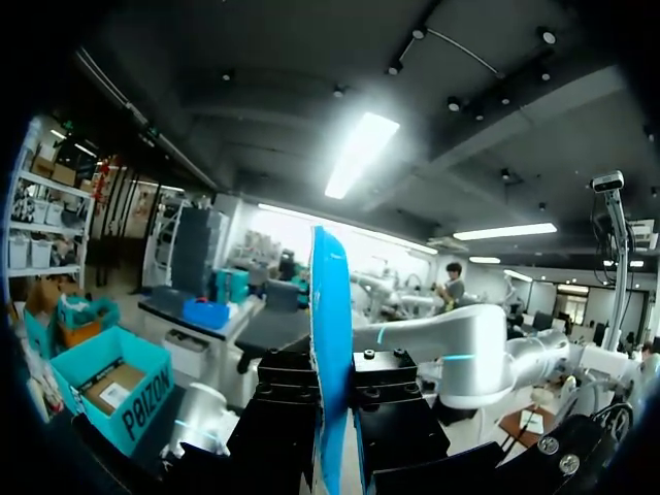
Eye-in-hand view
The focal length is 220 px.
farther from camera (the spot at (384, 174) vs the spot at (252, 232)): The spot at (252, 232).
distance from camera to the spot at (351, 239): 5.02 m.
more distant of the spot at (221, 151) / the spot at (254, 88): The spot at (221, 151).
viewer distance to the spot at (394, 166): 3.03 m.
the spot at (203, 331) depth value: 1.19 m.
